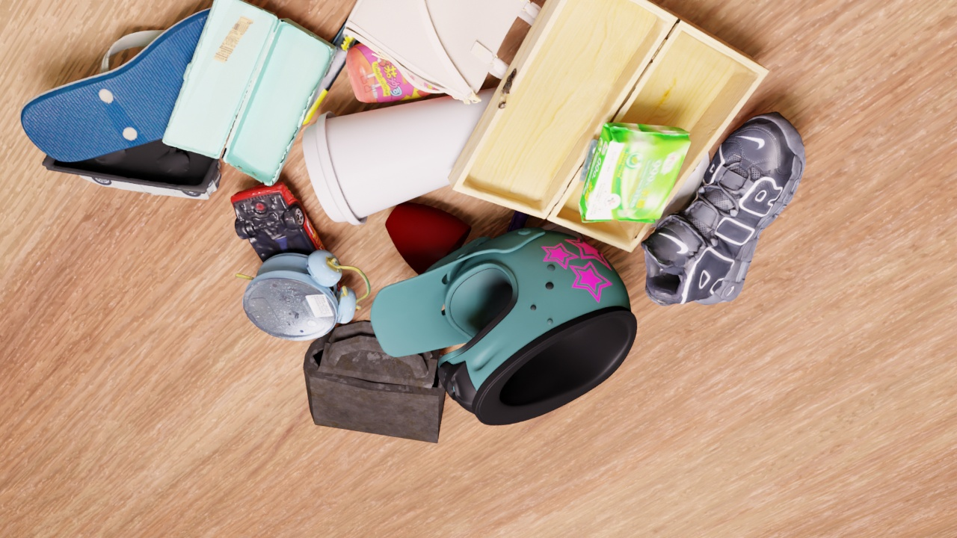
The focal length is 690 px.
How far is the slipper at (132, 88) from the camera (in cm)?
77.8
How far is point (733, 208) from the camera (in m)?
0.715
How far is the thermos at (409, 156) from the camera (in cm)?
77.3
